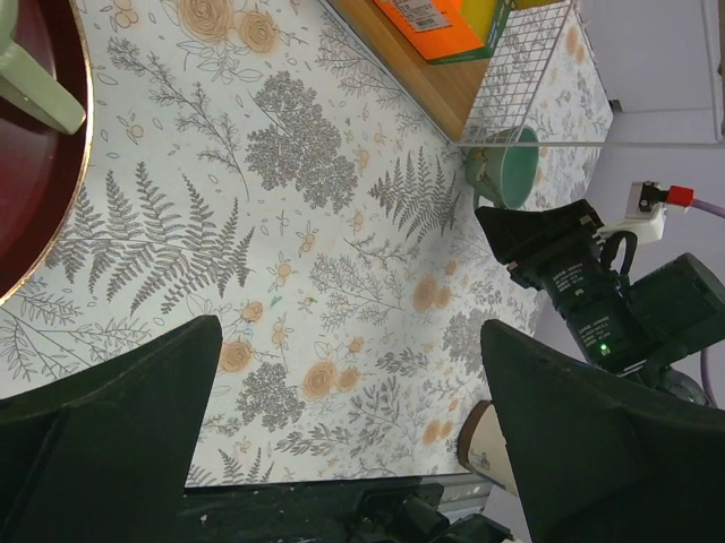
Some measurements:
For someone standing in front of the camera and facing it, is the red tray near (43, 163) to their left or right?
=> right
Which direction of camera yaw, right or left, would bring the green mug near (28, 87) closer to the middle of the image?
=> left
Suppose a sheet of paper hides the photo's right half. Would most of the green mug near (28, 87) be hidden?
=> no
